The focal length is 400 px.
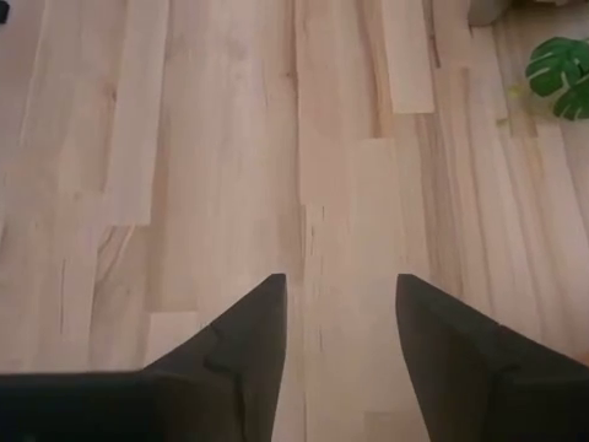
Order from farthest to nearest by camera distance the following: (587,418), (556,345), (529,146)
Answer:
(529,146) → (556,345) → (587,418)

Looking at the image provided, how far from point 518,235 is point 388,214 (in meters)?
0.118

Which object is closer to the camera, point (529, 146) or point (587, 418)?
point (587, 418)

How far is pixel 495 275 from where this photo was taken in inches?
13.40

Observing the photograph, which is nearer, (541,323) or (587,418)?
(587,418)

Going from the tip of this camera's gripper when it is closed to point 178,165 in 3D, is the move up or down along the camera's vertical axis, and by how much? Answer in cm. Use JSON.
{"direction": "up", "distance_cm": 7.3}

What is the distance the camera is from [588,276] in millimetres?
336

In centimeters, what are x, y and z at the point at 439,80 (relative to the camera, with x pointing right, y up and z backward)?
(14.8, 14.2, -39.7)

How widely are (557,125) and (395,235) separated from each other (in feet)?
0.650

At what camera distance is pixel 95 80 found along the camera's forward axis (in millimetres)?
417

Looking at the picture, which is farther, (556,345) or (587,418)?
(556,345)

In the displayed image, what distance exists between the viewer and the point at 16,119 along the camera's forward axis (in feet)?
1.340

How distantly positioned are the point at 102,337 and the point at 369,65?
0.360 m

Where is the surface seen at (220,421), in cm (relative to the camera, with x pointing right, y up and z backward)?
(-0.9, -2.4, -4.7)

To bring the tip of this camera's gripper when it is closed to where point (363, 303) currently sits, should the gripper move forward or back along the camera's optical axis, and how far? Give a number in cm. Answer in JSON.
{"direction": "forward", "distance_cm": 23.1}

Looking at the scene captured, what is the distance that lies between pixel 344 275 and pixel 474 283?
0.113 metres

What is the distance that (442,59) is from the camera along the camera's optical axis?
1.326 ft

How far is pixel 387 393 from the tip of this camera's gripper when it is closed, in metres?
0.250

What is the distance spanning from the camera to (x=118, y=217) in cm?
37.3

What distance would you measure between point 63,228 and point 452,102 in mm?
392

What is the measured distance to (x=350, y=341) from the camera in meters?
0.332

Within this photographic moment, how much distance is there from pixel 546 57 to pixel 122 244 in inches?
16.30

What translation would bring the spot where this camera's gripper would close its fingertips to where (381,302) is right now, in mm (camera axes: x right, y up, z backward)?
(61, -51, -231)

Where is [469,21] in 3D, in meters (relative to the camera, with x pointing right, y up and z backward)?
(0.186, 0.212, -0.414)

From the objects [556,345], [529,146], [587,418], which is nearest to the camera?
[587,418]

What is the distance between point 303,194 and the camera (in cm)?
37.1

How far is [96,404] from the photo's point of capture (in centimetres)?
3.5
